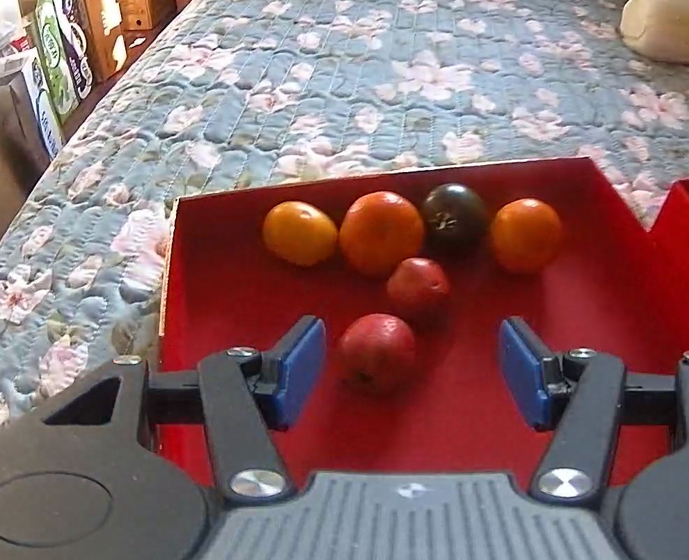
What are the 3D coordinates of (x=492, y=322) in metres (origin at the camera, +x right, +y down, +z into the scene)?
(0.071, 0.021, 0.245)

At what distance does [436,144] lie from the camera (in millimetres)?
337

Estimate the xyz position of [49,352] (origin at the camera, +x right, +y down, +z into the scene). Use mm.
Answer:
(-151, 41, 233)

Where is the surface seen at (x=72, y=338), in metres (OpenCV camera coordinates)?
(-0.138, 0.033, 0.237)

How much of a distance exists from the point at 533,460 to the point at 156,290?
0.648 ft

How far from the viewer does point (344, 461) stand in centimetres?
20.5

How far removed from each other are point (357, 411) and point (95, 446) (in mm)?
158

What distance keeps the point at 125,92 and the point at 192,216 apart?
202 millimetres

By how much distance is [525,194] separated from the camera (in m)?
0.288

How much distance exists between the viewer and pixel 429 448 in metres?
0.207

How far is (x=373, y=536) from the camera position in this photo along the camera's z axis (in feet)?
0.173

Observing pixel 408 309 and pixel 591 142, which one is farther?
pixel 591 142

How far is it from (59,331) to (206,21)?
0.358 m

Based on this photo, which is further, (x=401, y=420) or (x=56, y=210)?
(x=56, y=210)

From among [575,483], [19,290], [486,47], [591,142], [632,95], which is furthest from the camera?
[486,47]

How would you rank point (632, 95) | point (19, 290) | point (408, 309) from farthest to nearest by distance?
point (632, 95), point (19, 290), point (408, 309)

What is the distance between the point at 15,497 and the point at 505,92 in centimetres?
40.7

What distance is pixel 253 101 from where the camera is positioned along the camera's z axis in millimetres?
371

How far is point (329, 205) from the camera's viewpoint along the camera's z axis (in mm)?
272

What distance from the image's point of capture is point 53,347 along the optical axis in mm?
234

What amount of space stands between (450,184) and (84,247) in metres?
0.211

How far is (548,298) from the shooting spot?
0.826 feet

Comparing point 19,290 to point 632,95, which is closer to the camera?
point 19,290
